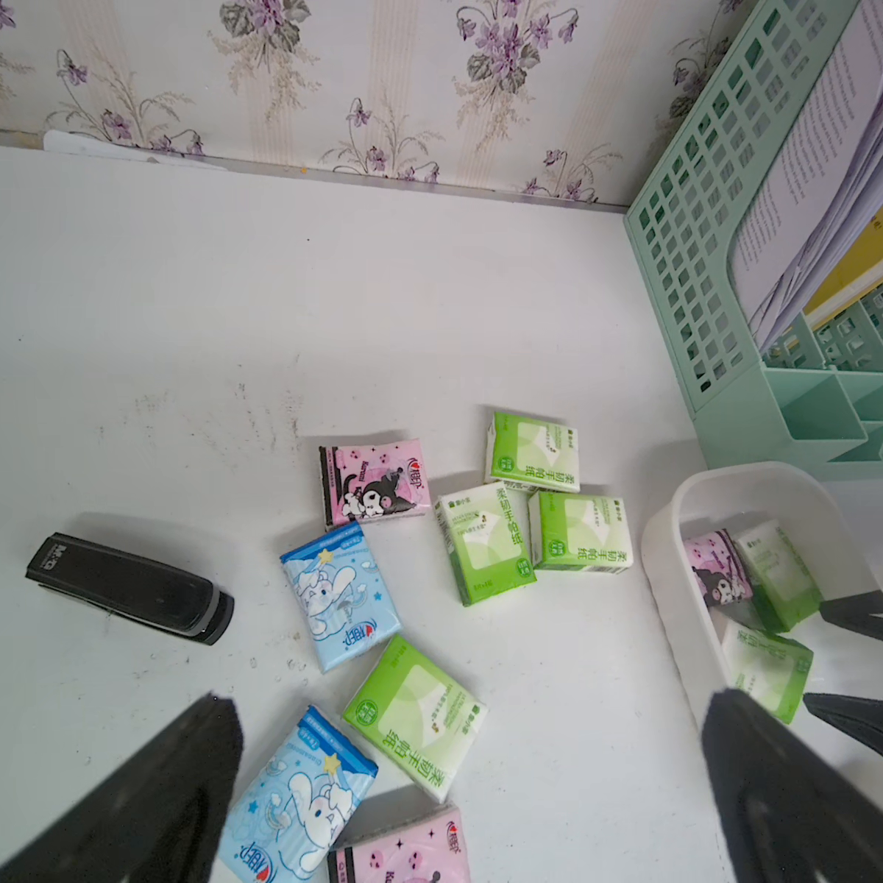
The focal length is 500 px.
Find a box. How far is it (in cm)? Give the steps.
Location: (580, 531)
Edges: (530, 529), (629, 534)
Span in pixels = sqrt((629 - 530)^2 + (534 - 529)^2) = 99 px
True span ≈ 7.7 cm
Depth = focal length * true span / span in pixels = 500 * 7.7 / 99 = 38.9 cm
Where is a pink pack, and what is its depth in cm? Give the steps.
Location: (374, 476)
Edges: (324, 488), (426, 479)
Span in pixels = sqrt((426 - 324)^2 + (488 - 479)^2) = 102 px
True span ≈ 7.1 cm
Depth = focal length * true span / span in pixels = 500 * 7.1 / 102 = 34.8 cm
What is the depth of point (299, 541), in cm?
34.7
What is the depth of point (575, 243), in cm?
55.8
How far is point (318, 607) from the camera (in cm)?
30.8
